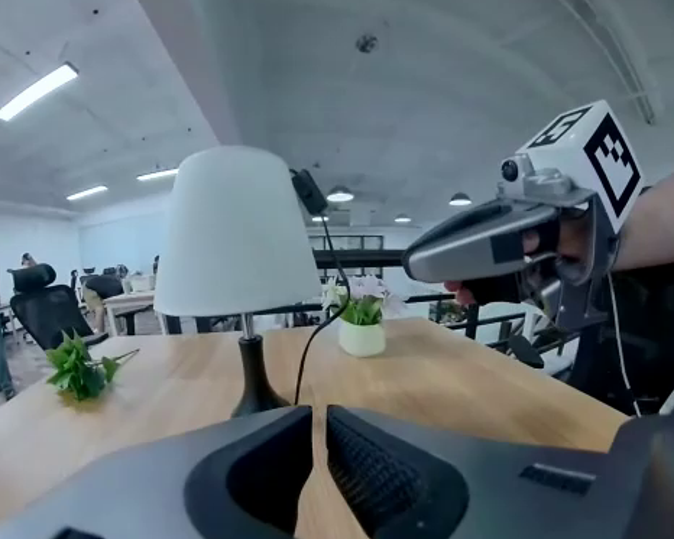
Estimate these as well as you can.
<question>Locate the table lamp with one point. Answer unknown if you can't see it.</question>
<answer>(x=235, y=233)</answer>
